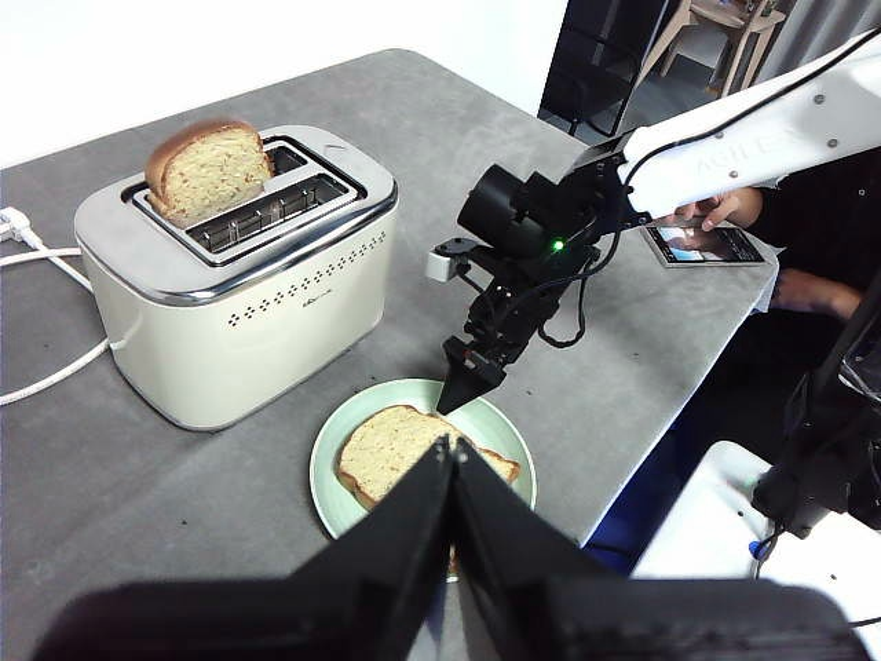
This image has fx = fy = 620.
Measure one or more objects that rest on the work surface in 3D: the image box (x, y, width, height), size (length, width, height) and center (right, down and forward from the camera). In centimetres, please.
- white toaster: [74, 125, 324, 305], [24.0, 14.7, 18.2], [-16.8, -4.0, 57.1] cm

